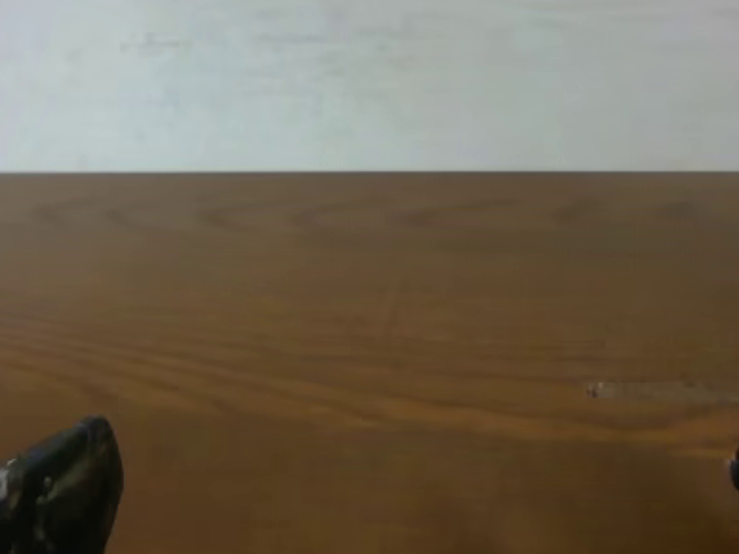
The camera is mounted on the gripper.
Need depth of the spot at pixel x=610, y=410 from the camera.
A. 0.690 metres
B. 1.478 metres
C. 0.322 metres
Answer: C
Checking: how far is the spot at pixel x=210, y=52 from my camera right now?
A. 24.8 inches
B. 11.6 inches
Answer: A
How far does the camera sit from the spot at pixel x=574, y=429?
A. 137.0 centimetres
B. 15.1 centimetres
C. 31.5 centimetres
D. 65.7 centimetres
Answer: C
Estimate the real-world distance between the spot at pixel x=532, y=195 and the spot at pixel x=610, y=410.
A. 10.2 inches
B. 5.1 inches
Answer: A
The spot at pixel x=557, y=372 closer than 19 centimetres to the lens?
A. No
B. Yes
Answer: A
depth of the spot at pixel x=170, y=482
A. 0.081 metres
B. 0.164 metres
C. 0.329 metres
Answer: C
